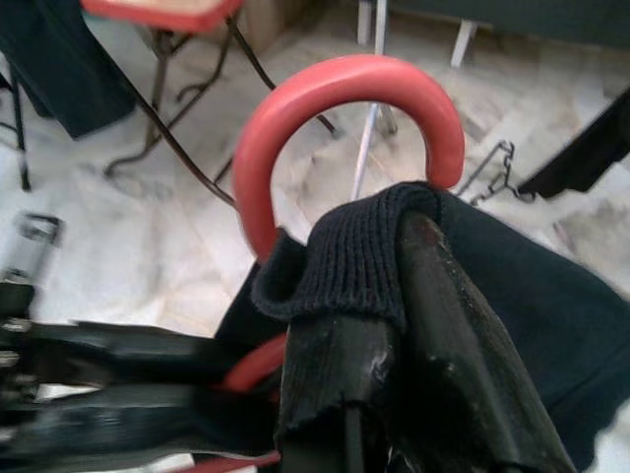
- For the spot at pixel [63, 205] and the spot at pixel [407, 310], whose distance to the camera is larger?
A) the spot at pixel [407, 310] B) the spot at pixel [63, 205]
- B
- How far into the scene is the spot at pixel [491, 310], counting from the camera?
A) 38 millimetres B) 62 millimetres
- B
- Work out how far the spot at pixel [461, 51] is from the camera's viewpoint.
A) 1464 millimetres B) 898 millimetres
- A
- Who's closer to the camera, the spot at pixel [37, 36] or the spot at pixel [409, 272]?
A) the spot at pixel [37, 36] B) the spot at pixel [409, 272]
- B
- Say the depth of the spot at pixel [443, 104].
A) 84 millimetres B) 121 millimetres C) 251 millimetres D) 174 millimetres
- A
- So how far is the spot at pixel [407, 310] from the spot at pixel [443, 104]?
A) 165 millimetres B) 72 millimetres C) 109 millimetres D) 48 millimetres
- D
